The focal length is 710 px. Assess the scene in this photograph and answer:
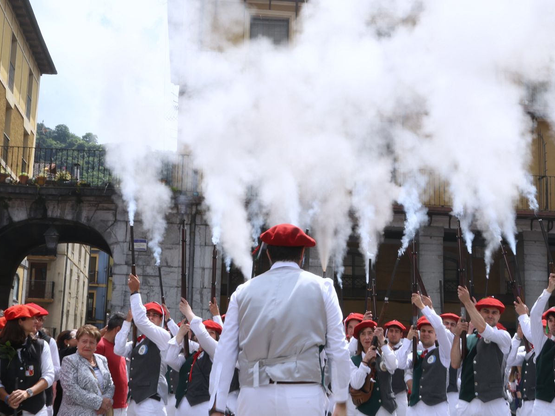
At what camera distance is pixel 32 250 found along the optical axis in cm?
2108

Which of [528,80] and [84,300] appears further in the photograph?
[84,300]

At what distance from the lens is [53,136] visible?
63.5 m

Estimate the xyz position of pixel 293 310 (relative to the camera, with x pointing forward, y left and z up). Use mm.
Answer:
(4374, -99, -636)

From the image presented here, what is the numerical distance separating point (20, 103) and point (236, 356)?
25.4 metres

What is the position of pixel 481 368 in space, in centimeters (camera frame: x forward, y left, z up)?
(770, -223, -176)

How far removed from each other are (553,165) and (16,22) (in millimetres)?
19410

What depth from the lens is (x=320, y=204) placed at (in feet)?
57.4

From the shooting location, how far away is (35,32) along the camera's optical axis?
90.3 ft

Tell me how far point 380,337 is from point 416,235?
1026 centimetres

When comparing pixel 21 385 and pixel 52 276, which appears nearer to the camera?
pixel 21 385

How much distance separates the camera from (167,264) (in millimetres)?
16473

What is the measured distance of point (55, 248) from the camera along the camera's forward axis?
1717cm

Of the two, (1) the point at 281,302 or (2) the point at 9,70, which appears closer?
(1) the point at 281,302

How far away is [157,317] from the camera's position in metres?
9.19

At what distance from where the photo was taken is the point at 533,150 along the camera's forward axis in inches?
804

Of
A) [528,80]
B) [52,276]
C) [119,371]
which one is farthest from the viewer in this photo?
[52,276]

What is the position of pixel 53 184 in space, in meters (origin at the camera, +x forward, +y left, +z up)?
(17.22, 5.41, 0.58)

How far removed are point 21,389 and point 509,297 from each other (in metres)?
17.2

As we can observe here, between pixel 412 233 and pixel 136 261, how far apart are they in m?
6.97

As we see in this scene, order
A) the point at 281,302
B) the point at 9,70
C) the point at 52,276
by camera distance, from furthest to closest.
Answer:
the point at 52,276
the point at 9,70
the point at 281,302

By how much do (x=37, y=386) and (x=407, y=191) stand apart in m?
12.8

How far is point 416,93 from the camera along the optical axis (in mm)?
17812
